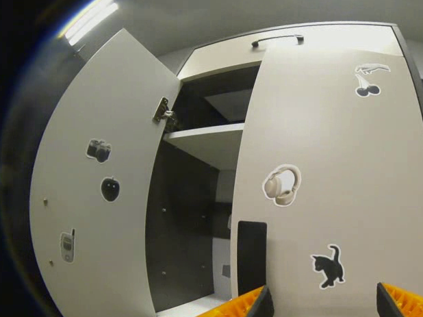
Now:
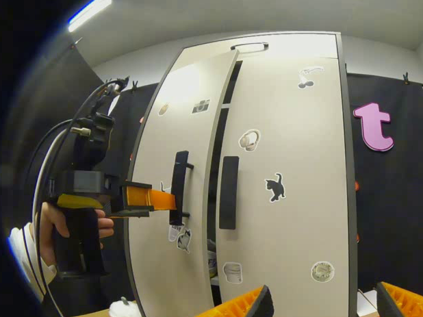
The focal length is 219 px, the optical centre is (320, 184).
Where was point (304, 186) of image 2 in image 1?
[376, 260]
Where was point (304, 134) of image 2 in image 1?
[375, 173]
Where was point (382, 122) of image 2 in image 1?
out of view
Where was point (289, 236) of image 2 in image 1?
out of view
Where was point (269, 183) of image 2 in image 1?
[320, 255]
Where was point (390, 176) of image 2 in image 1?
out of view
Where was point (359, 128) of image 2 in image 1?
hidden
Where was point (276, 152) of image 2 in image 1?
[331, 204]
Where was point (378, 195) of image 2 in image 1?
out of view
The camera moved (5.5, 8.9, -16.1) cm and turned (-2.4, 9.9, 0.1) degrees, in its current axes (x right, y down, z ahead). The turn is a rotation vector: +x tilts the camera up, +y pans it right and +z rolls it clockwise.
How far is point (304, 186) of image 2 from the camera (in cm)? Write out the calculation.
Match in image 1: (376, 260)
Lens distortion: too large to triangulate
Depth ≈ 41.7 cm
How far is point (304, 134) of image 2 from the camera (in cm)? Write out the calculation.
Match in image 1: (375, 173)
Lens distortion: too large to triangulate
Depth ≈ 44.0 cm
